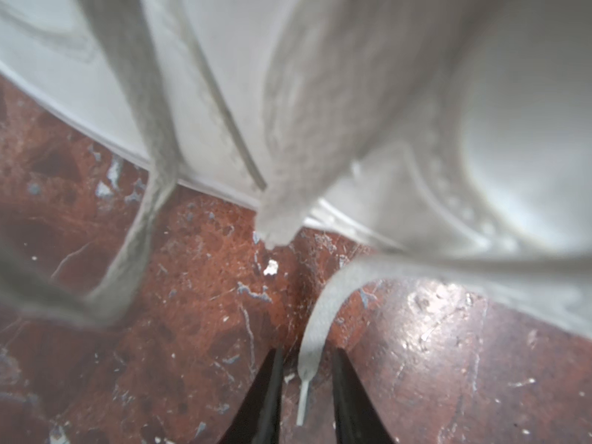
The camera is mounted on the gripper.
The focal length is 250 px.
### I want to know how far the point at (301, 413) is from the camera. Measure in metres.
Around 0.101 metres.

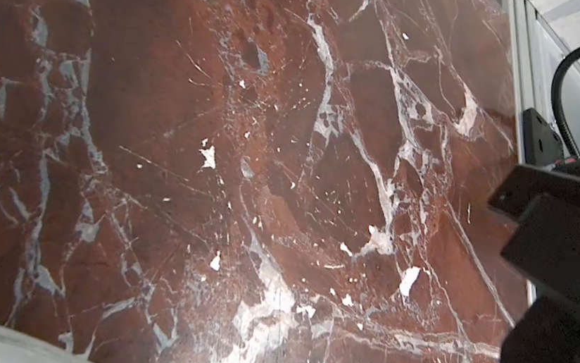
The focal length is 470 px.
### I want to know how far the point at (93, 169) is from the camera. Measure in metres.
Around 0.203 metres.

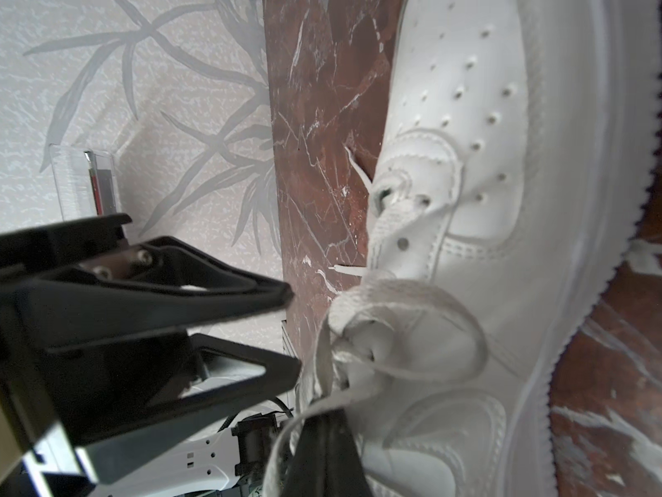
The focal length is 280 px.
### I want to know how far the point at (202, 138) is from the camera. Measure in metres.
Around 0.616 metres.

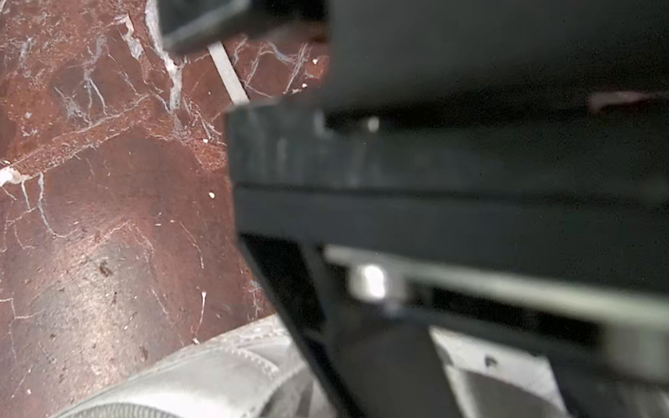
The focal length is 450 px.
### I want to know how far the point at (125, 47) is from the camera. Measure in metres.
Around 0.261 metres.

